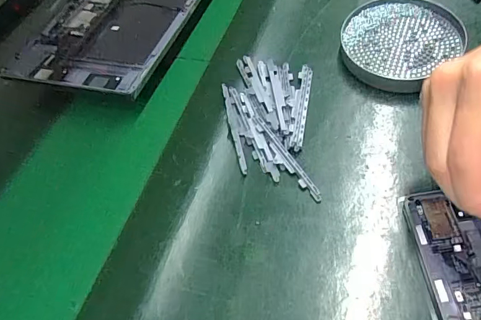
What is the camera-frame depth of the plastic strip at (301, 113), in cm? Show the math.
Opposite edges: (306, 65), (293, 151)
Real size across the line of sight ≈ 7.9 cm
Apparent size = √((306 - 293)² + (151 - 65)²) = 87 px
Focal length ≈ 390 px
Depth = focal length × real size / apparent size = 390 × 7.9 / 87 = 35.4 cm
